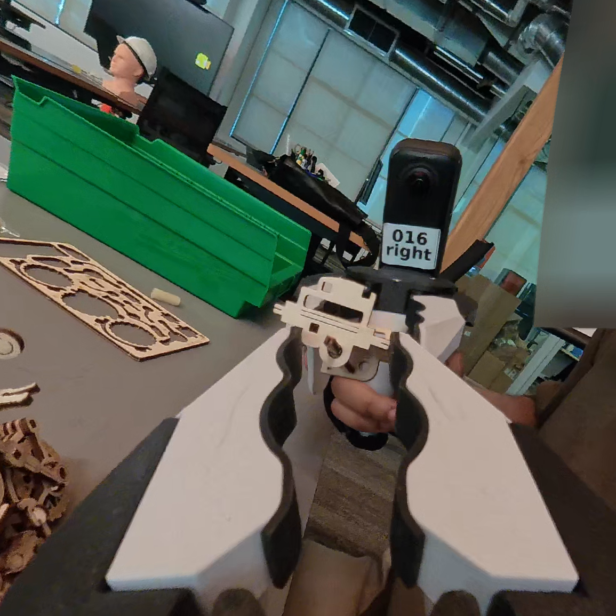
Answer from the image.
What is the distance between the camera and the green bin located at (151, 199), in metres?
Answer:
Roughly 0.465 m
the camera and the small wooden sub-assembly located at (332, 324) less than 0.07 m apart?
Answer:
No
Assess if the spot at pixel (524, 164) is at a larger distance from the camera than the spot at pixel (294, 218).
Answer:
Yes
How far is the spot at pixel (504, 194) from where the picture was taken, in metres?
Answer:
Roughly 2.624 m
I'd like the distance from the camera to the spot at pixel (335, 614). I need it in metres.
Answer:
Roughly 0.196 m
